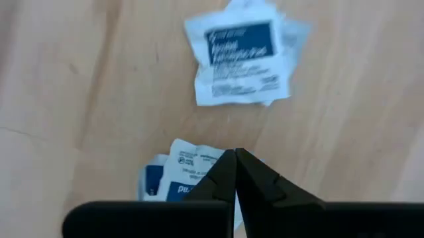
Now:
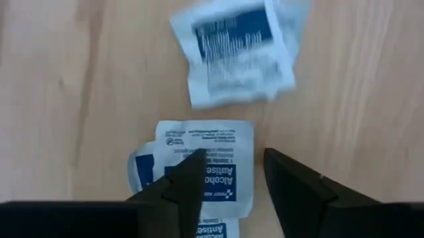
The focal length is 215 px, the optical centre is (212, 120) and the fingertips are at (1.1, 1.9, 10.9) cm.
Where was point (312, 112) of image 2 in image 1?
[300, 120]
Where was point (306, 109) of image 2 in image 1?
[296, 117]
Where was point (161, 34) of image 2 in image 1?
[174, 33]
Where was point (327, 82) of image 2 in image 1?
[316, 96]
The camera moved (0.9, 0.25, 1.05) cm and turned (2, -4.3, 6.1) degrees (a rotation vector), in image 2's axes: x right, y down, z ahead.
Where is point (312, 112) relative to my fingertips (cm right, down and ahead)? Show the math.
In image 1: (300, 120)
Lens distortion: small
Without the rotation = (300, 120) rotated by (-2, 4.3, -6.1) degrees = (319, 117)
Parallax in x = 319 - 312 = 7 px, too small to triangulate
Depth by eye ≈ 10.4 cm
Right of the camera = (x - centre x) · depth / focal length = (312 - 212) · 10.4 / 215 = 4.8 cm
Down from the camera = (y - centre y) · depth / focal length = (112 - 120) · 10.4 / 215 = -0.4 cm
From the fingertips = (right, down, depth) - fingertips = (4.8, -0.4, 10.4) - (1.1, 1.9, 10.9) = (3.7, -2.3, -0.5) cm
Would closing now pinch that exact spot? no
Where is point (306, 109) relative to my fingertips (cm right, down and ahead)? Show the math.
In image 1: (296, 117)
Lens distortion: small
Without the rotation = (296, 117) rotated by (-2, 4.3, -6.1) degrees = (315, 114)
Parallax in x = 315 - 306 = 9 px, too small to triangulate
Depth by eye ≈ 10.4 cm
Right of the camera = (x - centre x) · depth / focal length = (306 - 212) · 10.4 / 215 = 4.5 cm
Down from the camera = (y - centre y) · depth / focal length = (109 - 120) · 10.4 / 215 = -0.5 cm
From the fingertips = (right, down, depth) - fingertips = (4.5, -0.5, 10.4) - (1.1, 1.9, 10.9) = (3.4, -2.4, -0.5) cm
Would closing now pinch that exact spot? no
